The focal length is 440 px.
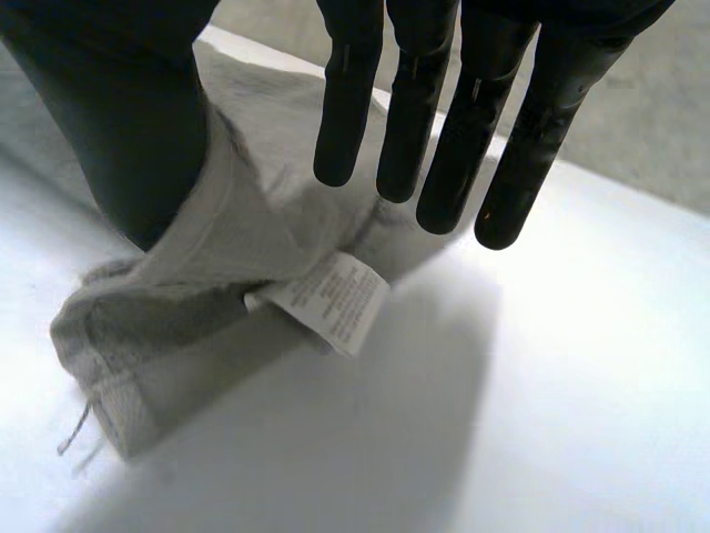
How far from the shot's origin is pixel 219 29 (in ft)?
2.183

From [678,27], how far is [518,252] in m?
0.362

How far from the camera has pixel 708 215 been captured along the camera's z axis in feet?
1.835

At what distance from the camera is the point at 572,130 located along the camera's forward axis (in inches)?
22.49

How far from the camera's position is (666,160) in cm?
54.9

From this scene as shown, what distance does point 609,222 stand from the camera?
1.547 feet

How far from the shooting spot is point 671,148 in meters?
0.542

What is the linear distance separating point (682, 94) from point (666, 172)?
0.307 feet

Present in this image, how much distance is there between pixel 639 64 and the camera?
51.7 cm

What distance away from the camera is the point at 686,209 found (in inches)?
22.17

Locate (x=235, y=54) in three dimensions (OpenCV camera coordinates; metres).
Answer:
(-0.151, -0.272, 0.568)

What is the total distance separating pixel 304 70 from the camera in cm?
60.9

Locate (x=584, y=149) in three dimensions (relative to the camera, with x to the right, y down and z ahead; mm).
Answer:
(309, -151, 576)

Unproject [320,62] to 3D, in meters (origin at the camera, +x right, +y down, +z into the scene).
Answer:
(-0.046, -0.299, 0.650)
